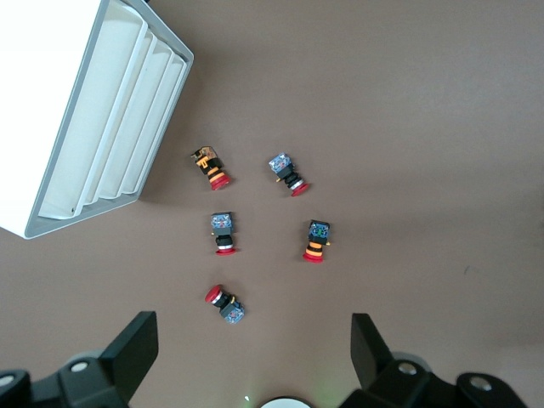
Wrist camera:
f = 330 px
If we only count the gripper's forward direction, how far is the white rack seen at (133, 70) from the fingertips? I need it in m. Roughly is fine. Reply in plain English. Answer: In the gripper's forward direction, the gap from the tips to the white rack seen at (133, 70) measures 0.26 m.
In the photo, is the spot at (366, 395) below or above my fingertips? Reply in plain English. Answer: The spot at (366, 395) appears below the fingertips in the photo.
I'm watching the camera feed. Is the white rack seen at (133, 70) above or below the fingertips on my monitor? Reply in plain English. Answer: The white rack seen at (133, 70) appears above the fingertips in the photo.
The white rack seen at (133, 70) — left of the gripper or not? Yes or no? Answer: yes
